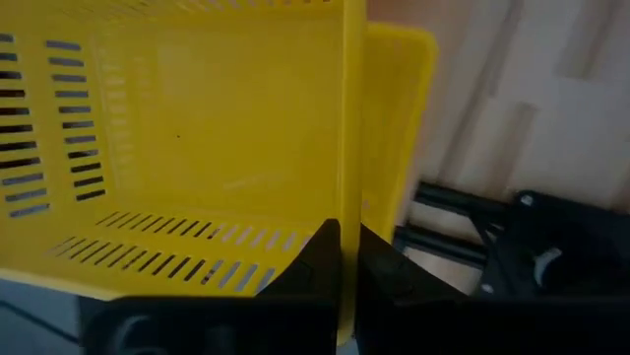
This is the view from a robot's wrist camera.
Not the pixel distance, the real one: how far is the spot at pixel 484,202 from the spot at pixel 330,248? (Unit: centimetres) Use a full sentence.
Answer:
The spot at pixel 484,202 and the spot at pixel 330,248 are 30.7cm apart.
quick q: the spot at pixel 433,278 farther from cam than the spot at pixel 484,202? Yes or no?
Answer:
No.
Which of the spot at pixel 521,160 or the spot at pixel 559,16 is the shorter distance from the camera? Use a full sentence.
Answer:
Measured from the camera, the closer of the spot at pixel 521,160 and the spot at pixel 559,16 is the spot at pixel 559,16.
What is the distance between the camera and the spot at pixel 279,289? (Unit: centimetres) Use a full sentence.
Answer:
From the lens, the spot at pixel 279,289 is about 6.1cm away.
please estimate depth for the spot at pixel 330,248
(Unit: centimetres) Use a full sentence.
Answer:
The spot at pixel 330,248 is at a depth of 8.1cm.
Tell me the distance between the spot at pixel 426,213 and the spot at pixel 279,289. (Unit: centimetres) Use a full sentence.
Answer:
Measured point to point, the spot at pixel 426,213 and the spot at pixel 279,289 are 32.3cm apart.
